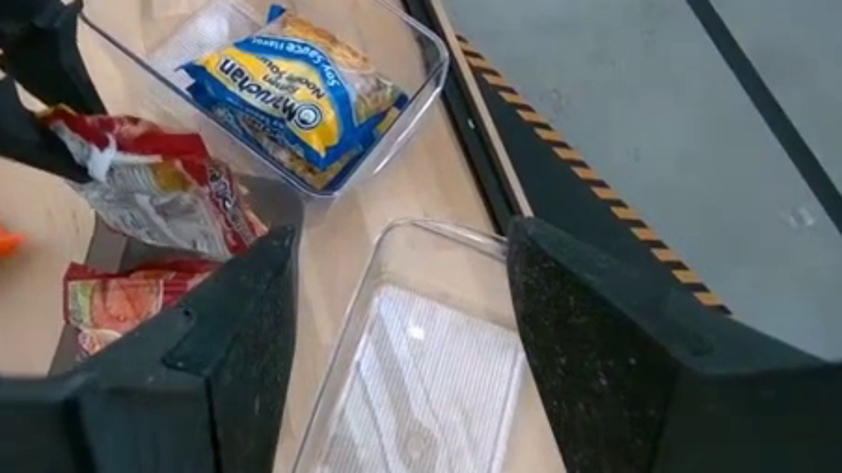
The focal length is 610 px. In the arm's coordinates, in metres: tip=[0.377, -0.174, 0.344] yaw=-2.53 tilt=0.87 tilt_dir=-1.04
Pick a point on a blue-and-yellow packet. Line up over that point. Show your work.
Blue-and-yellow packet: pixel (291, 90)
Spot straight below the gripper: (313, 423)
Offset right in the image ≈ -0.026 m
Offset up in the image ≈ 0.205 m
Image right, in the arm's axes = (cos(yaw), sin(yaw)) = (cos(-2.53), sin(-2.53)) = (-0.819, -0.574)
Image up, in the arm's axes = (-sin(yaw), cos(yaw)) = (0.574, -0.819)
Move = offset right × image right + offset up × image up = -0.026 × (-0.819, -0.574) + 0.205 × (0.574, -0.819) = (0.139, -0.153) m
Target = tip + move = (0.377, -0.174) + (0.139, -0.153) = (0.516, -0.327) m
Length of the move = √(0.139² + (-0.153)²) = 0.207 m
Already lined up (within 0.02 m)? 0.207 ≥ 0.02, so no
